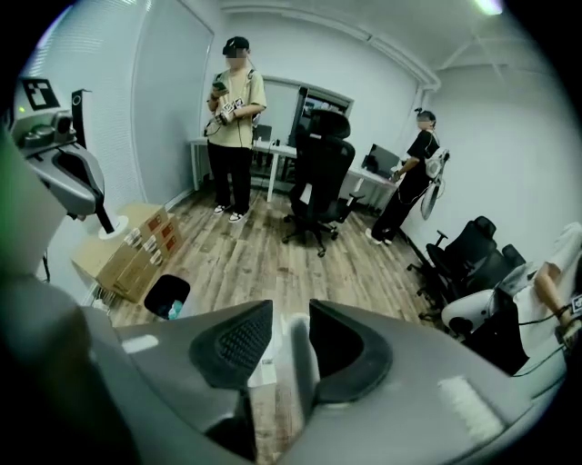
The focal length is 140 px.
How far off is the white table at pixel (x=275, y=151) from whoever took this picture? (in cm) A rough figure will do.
Close to 152 centimetres.
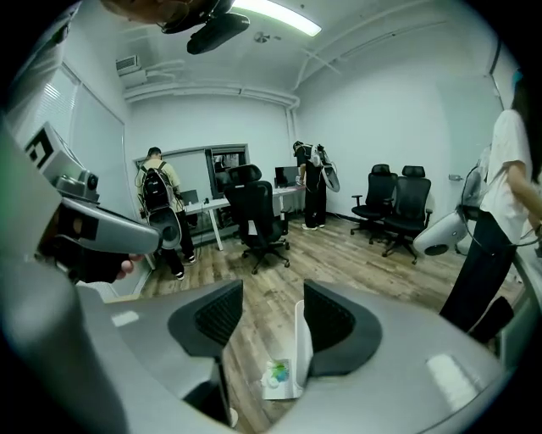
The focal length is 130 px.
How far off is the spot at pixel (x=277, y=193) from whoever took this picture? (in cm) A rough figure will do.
Close to 220 centimetres.
